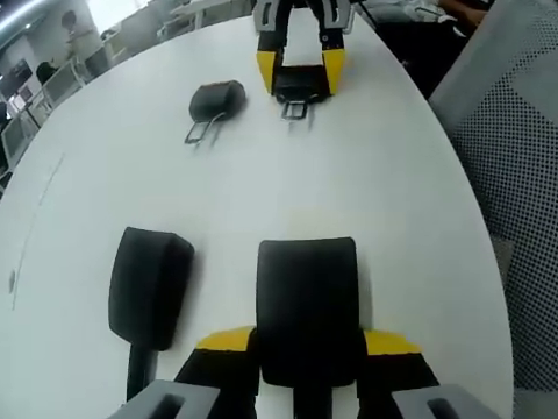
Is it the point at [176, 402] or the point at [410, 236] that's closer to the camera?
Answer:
point at [176, 402]
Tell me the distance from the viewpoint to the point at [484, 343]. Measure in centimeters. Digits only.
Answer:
9.0
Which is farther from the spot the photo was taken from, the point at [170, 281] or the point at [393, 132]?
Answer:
point at [393, 132]
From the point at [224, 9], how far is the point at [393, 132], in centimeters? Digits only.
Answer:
254.4
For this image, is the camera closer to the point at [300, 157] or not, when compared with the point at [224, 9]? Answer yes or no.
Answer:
Yes.
